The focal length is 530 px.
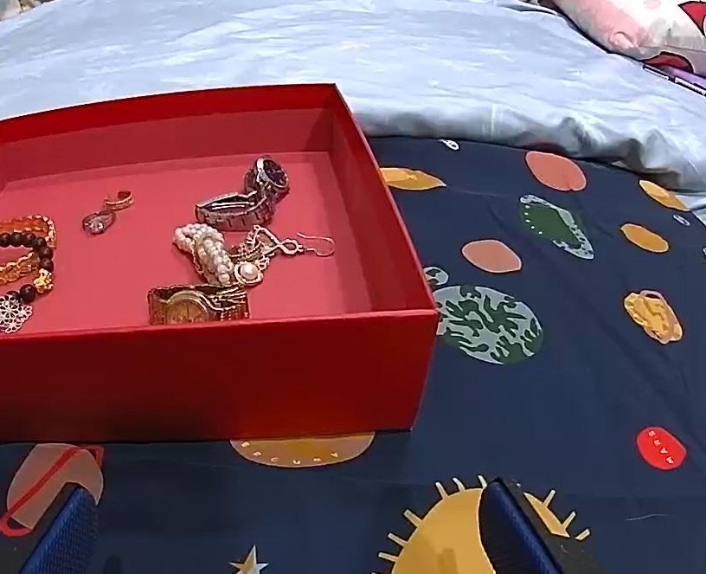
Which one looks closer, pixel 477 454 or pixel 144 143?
pixel 477 454

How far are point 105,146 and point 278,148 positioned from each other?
118 millimetres

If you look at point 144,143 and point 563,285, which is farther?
point 144,143

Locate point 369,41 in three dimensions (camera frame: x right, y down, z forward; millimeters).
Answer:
(25, -275, 556)

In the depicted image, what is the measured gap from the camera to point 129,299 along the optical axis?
22.4 centimetres

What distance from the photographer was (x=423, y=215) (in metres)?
0.29

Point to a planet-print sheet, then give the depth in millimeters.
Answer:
(589, 458), 168 millimeters

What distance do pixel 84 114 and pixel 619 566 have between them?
1.230ft

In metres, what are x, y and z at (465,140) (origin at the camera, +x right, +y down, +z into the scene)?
(0.082, -0.106, 0.372)

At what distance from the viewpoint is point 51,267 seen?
0.23m

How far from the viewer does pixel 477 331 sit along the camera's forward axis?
0.22 meters

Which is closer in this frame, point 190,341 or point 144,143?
point 190,341

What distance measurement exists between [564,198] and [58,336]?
0.31 metres

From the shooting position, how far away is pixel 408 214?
0.961ft

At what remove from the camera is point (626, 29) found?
0.74 meters

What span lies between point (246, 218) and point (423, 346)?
0.15 m

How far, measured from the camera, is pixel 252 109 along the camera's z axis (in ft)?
1.10

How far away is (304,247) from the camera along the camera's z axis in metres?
0.26
